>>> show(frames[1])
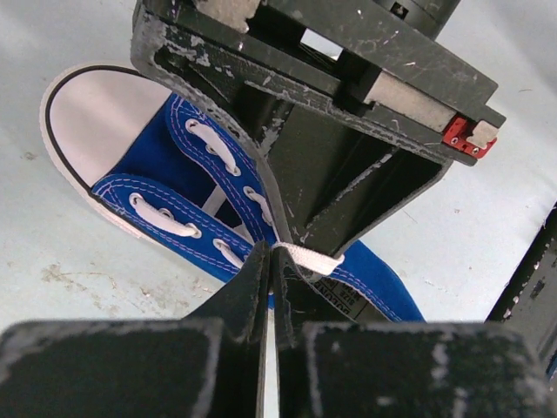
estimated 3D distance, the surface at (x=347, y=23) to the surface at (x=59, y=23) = 22.3 cm
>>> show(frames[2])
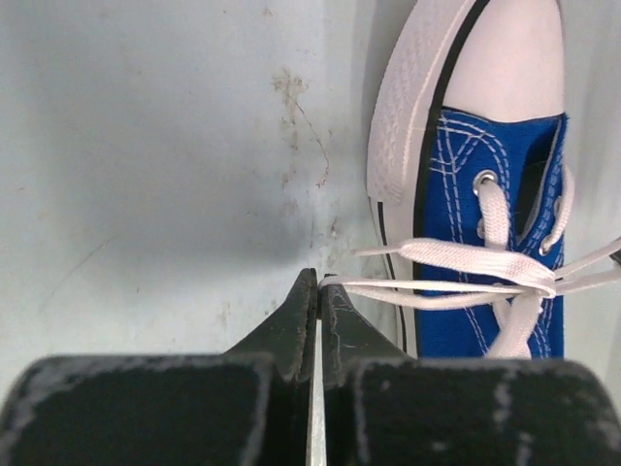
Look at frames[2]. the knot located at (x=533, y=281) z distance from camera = 14.8 cm
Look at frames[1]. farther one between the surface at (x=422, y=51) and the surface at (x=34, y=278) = The surface at (x=34, y=278)
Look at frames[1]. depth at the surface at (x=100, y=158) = 19.1 cm
